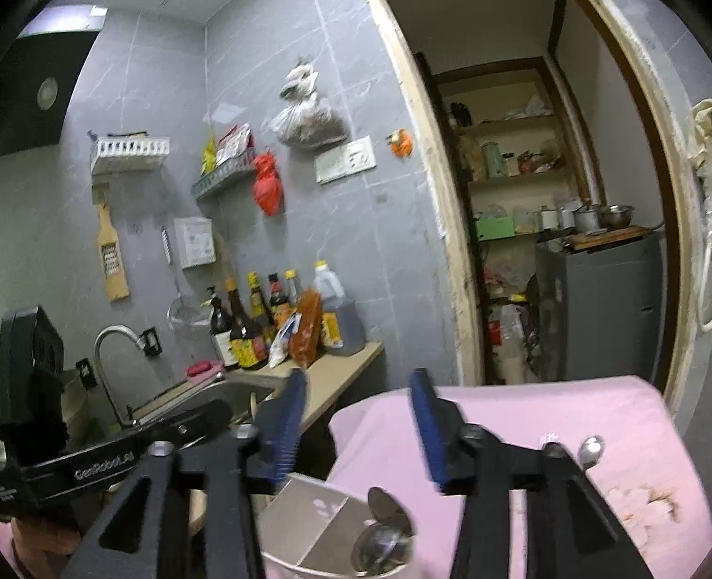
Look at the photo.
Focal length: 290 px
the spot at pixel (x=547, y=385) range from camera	38.3 cm.
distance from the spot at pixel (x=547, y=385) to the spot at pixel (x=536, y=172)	168.8 cm.
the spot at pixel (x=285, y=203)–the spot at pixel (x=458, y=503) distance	84.7 cm.
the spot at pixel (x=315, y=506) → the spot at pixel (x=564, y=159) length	213.9 cm.
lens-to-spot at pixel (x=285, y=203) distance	83.9 cm.
